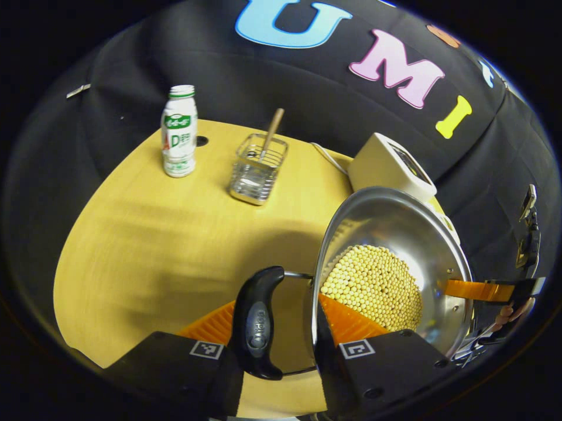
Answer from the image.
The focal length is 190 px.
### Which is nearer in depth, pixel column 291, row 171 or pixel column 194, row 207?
pixel column 194, row 207

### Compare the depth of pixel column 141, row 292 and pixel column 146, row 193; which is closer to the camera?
pixel column 141, row 292

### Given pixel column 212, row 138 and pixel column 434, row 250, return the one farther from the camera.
pixel column 212, row 138

